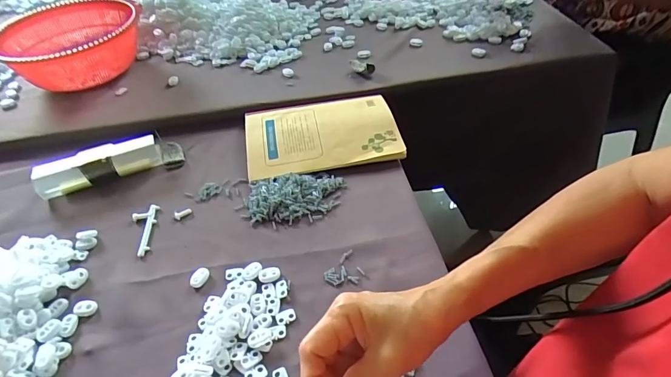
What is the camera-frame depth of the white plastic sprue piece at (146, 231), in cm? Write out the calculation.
Opposite edges: (152, 204), (138, 257)
Actual span across the view ≈ 6.5 cm
Apparent span = √((152 - 138)² + (257 - 204)²) = 55 px
Focal length ≈ 400 px
Distance = focal length × actual span / apparent span = 400 × 6.5 / 55 = 47.3 cm
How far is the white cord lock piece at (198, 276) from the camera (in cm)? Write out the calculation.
Opposite edges: (207, 268), (191, 287)
Actual span across the view ≈ 2.6 cm
Apparent span = √((207 - 191)² + (287 - 268)²) = 25 px
Distance = focal length × actual span / apparent span = 400 × 2.6 / 25 = 41.6 cm
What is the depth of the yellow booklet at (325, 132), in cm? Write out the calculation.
Opposite edges: (246, 148), (397, 125)
Actual span across the view ≈ 21.4 cm
Apparent span = √((397 - 246)² + (148 - 125)²) = 153 px
Distance = focal length × actual span / apparent span = 400 × 21.4 / 153 = 55.9 cm
